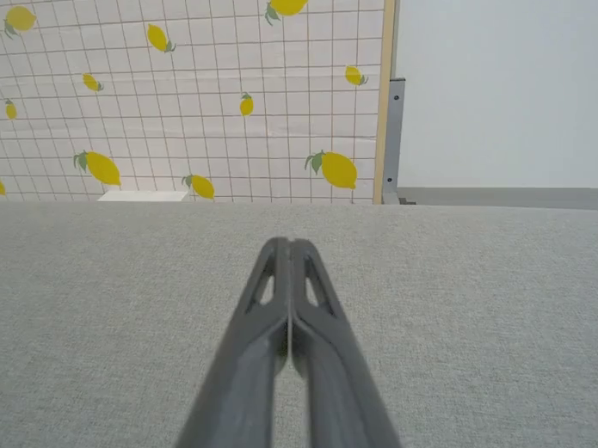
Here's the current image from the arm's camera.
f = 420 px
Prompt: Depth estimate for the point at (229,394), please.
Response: 0.065 metres

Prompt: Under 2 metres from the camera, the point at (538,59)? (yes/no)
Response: yes

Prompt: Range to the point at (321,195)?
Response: 0.996 metres

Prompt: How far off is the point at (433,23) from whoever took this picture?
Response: 0.960 metres

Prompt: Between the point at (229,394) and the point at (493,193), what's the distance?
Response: 1.200 metres

